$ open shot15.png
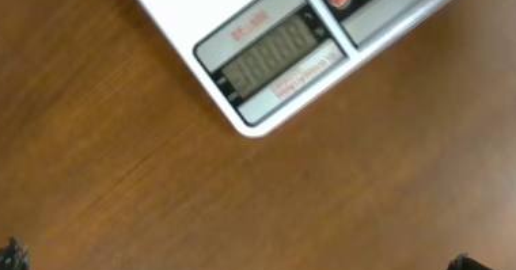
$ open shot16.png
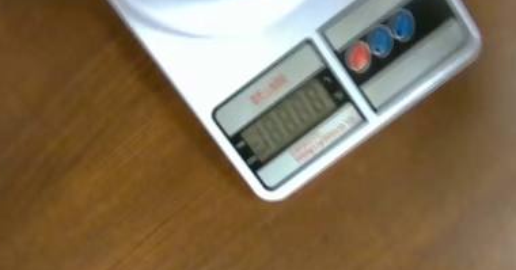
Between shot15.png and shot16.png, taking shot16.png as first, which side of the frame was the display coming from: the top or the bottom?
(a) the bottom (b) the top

(a) the bottom

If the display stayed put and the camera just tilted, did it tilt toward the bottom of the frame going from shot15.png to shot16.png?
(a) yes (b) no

(b) no

